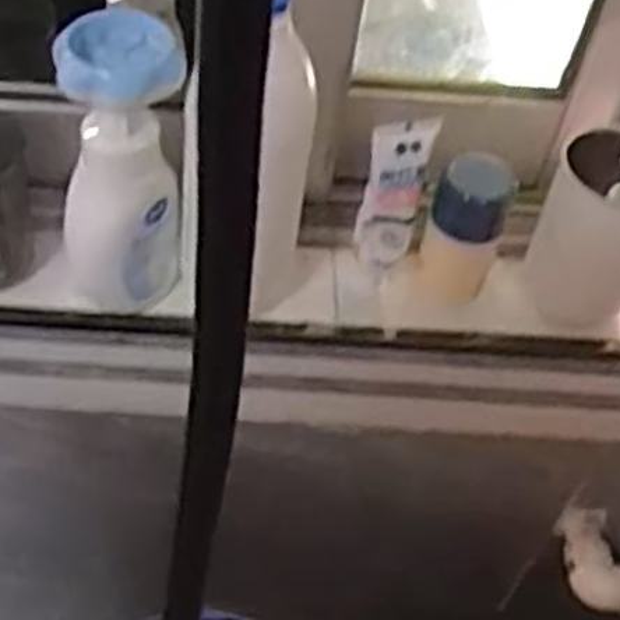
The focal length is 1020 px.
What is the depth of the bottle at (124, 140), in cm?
61.2
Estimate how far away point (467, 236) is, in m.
0.640
